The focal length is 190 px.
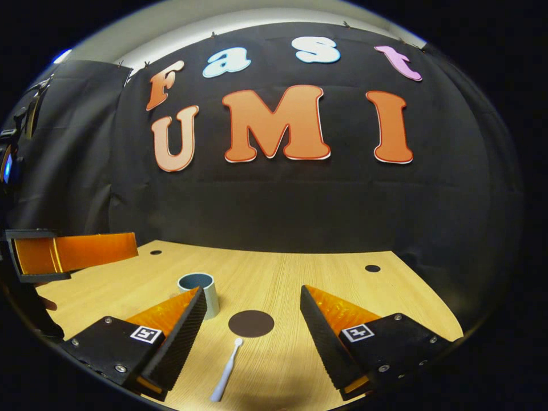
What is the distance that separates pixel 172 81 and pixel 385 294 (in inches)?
49.78

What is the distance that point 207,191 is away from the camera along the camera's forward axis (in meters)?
0.690

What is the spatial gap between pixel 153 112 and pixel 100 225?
79.3 cm

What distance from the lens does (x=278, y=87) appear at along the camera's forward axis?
0.524 metres

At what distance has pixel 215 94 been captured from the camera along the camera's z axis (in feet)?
1.917

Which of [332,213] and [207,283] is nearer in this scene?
[207,283]

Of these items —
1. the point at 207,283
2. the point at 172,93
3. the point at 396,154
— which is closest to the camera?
the point at 207,283

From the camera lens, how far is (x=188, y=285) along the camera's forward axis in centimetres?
30.1

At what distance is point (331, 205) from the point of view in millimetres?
588

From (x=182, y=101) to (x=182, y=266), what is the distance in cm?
78.0

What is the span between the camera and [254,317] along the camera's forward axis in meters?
0.291

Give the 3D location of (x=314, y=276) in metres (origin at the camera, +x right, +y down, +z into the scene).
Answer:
(0.116, 0.216, 0.457)

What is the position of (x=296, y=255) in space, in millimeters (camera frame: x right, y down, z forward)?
(82, 197, 620)

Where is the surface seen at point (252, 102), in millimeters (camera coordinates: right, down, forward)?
(-64, -417, 556)

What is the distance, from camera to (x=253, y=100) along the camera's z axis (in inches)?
21.74

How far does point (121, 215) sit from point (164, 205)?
33.6cm

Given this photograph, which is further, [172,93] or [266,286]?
[172,93]

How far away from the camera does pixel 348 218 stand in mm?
582

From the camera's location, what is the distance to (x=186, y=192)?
717 mm

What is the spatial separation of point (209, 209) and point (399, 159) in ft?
2.405

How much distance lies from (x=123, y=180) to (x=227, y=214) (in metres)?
0.672

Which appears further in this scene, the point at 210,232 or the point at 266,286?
the point at 210,232

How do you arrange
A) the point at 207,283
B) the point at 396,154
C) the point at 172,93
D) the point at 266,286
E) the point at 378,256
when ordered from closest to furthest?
the point at 207,283 → the point at 266,286 → the point at 396,154 → the point at 378,256 → the point at 172,93
